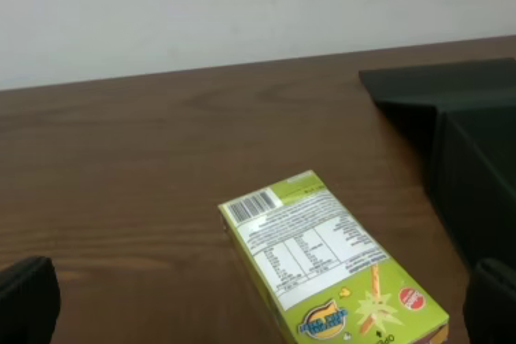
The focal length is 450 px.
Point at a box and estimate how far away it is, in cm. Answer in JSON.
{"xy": [359, 317], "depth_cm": 24.2}
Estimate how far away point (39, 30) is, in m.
0.578
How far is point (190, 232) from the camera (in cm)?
34.8
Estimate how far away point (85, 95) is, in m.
0.579
